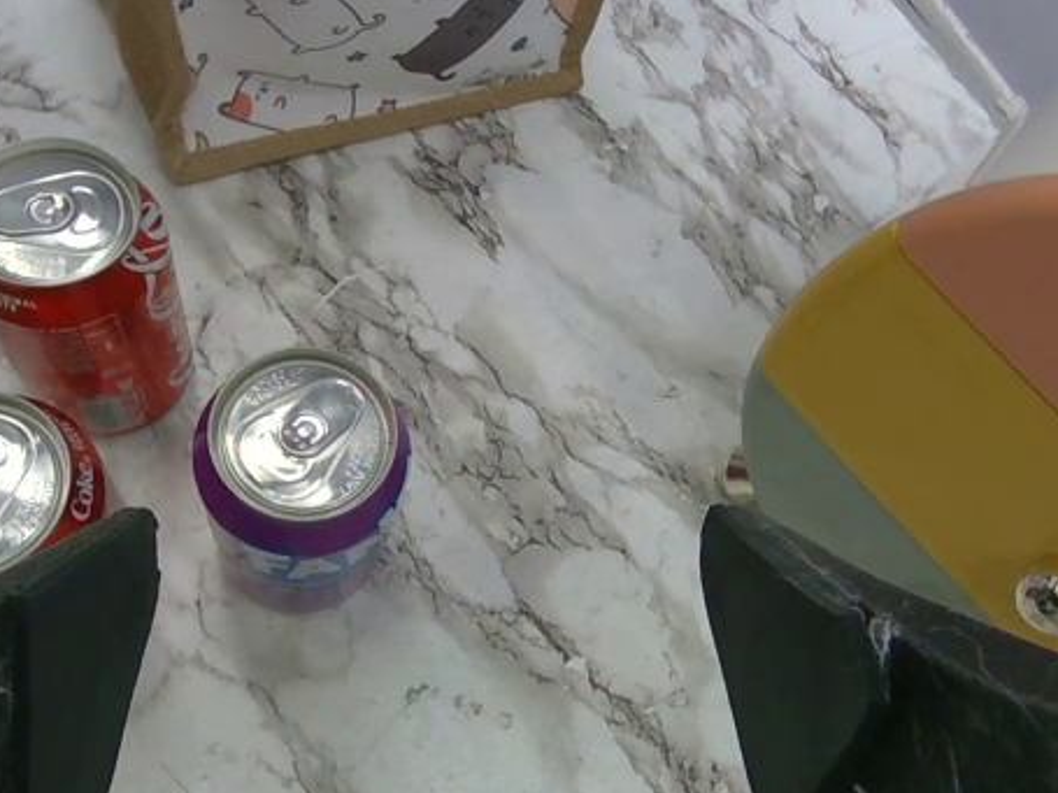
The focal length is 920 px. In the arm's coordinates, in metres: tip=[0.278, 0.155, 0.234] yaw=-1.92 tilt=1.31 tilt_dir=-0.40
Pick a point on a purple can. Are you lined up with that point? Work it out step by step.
Purple can: at (298, 440)
Going straight down, the gripper lands at: (340, 698)
Error right in the image ≈ -0.022 m
Error up in the image ≈ 0.057 m
Image right, in the arm's axes = (cos(yaw), sin(yaw)) = (cos(-1.92), sin(-1.92)) = (-0.342, -0.940)
Image up, in the arm's axes = (-sin(yaw), cos(yaw)) = (0.940, -0.342)
Move = error right × image right + error up × image up = -0.022 × (-0.342, -0.940) + 0.057 × (0.940, -0.342) = (0.061, 0.001) m
Goal = tip + move = (0.278, 0.155) + (0.061, 0.001) = (0.339, 0.156) m
Distance to move = √(0.061² + 0.001²) = 0.061 m
Lined up (within 0.02 m)? 0.061 ≥ 0.02, so no
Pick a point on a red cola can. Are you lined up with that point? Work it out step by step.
Red cola can: at (61, 254)
Going straight down, the gripper lands at: (340, 698)
Error right in the image ≈ -0.095 m
Error up in the image ≈ 0.111 m
Image right, in the arm's axes = (cos(yaw), sin(yaw)) = (cos(-1.92), sin(-1.92)) = (-0.342, -0.940)
Image up, in the arm's axes = (-sin(yaw), cos(yaw)) = (0.940, -0.342)
Move = error right × image right + error up × image up = -0.095 × (-0.342, -0.940) + 0.111 × (0.940, -0.342) = (0.137, 0.051) m
Goal = tip + move = (0.278, 0.155) + (0.137, 0.051) = (0.415, 0.206) m
Distance to move = √(0.137² + 0.051²) = 0.146 m
Lined up (within 0.02 m)? 0.146 ≥ 0.02, so no
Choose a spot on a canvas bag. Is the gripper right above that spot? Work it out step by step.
Canvas bag: at (305, 17)
Going straight down, the gripper lands at: (340, 698)
Error right in the image ≈ -0.030 m
Error up in the image ≈ 0.244 m
Image right, in the arm's axes = (cos(yaw), sin(yaw)) = (cos(-1.92), sin(-1.92)) = (-0.342, -0.940)
Image up, in the arm's axes = (-sin(yaw), cos(yaw)) = (0.940, -0.342)
Move = error right × image right + error up × image up = -0.030 × (-0.342, -0.940) + 0.244 × (0.940, -0.342) = (0.240, -0.055) m
Goal = tip + move = (0.278, 0.155) + (0.240, -0.055) = (0.518, 0.100) m
Distance to move = √(0.240² + (-0.055)²) = 0.246 m
Lined up (within 0.02 m)? 0.246 ≥ 0.02, so no
